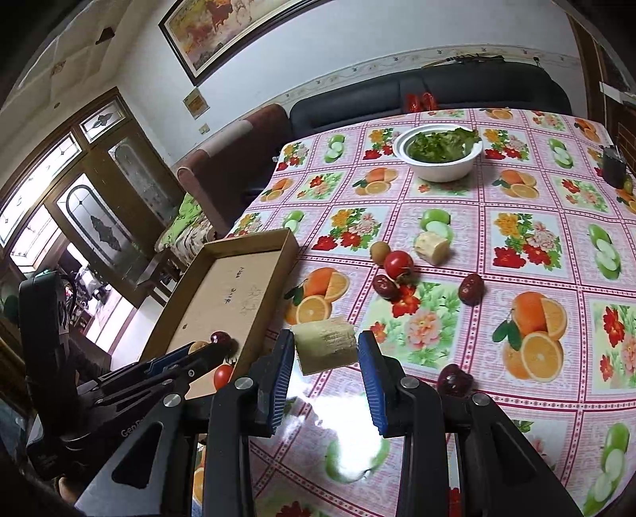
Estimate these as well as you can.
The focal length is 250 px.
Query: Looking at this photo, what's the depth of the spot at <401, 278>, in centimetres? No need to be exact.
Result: Around 24 cm.
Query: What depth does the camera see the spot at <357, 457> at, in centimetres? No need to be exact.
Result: Around 15 cm.
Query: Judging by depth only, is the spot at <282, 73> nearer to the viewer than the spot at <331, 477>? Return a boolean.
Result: False
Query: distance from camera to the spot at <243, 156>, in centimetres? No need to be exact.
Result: Around 138 cm.
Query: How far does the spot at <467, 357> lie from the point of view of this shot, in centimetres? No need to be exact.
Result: Around 17 cm.
